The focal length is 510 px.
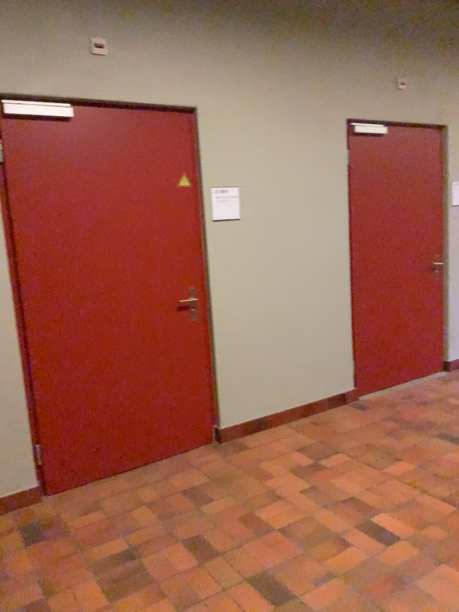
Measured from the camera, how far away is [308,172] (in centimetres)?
368

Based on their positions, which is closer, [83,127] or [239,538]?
[239,538]

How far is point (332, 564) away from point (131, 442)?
4.79 feet

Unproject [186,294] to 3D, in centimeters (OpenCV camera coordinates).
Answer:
(-27, -3, 328)

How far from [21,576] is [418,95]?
170 inches

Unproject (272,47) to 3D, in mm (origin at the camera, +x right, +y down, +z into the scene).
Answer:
(295, -1685, 3402)

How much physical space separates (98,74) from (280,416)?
254 centimetres

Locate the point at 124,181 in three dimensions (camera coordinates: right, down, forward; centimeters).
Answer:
(-61, -69, 298)

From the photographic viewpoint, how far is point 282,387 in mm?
3715

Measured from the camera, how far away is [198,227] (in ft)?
10.7

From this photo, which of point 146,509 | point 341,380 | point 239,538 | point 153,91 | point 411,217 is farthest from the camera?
point 411,217

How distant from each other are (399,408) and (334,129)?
214cm

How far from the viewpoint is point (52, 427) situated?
2.87 metres

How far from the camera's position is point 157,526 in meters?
2.49

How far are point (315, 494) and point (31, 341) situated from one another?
174 cm

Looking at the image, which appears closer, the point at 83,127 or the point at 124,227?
the point at 83,127

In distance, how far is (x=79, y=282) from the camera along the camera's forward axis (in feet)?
9.48

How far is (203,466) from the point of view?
3082 millimetres

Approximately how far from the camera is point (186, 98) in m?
3.11

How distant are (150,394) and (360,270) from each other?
77.7 inches

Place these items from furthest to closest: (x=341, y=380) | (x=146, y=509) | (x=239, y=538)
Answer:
(x=341, y=380)
(x=146, y=509)
(x=239, y=538)

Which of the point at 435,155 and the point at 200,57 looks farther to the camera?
the point at 435,155

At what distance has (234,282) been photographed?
343 centimetres
